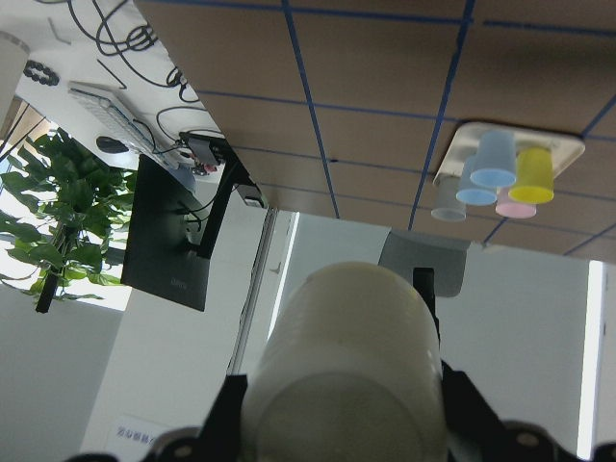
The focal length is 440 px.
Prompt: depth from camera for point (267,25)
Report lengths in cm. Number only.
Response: 64.7

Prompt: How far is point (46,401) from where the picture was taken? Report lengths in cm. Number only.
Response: 254.1

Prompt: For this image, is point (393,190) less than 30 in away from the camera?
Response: No

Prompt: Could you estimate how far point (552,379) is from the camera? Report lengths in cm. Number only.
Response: 224.8

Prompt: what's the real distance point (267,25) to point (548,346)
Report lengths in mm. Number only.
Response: 2271

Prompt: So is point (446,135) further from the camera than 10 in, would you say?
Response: Yes

